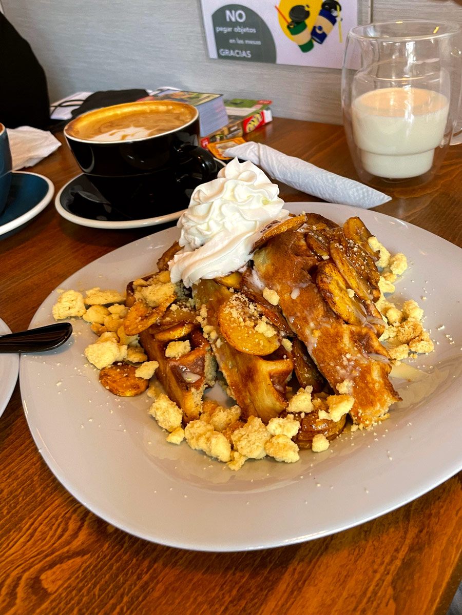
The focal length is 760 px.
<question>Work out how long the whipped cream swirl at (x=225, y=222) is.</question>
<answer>around 83 millimetres</answer>
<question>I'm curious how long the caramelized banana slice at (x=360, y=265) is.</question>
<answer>around 47 millimetres</answer>
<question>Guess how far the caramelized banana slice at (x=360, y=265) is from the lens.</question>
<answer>around 458 millimetres</answer>
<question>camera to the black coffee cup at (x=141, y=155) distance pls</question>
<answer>around 555 millimetres</answer>
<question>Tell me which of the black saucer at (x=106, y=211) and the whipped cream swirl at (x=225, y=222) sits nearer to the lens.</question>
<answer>the whipped cream swirl</answer>
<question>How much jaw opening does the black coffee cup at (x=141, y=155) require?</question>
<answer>around 117 millimetres</answer>
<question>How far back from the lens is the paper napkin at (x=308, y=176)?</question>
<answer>around 577 millimetres</answer>
